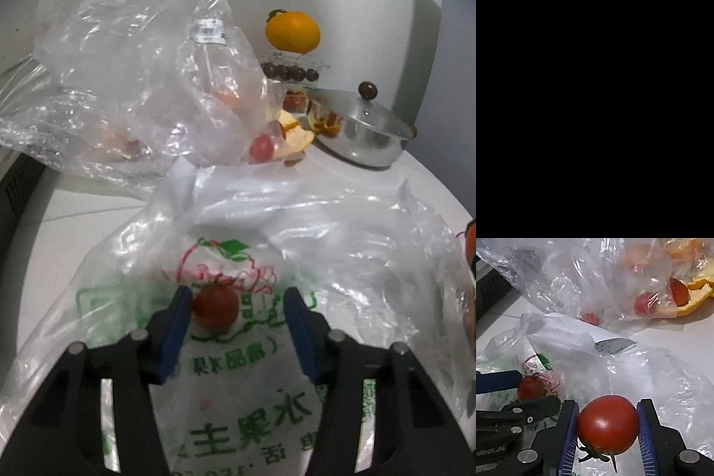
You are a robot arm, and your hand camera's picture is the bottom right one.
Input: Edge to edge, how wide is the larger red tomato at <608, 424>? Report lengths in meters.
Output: 0.027 meters
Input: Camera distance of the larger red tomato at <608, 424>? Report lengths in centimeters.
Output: 10.4 centimeters
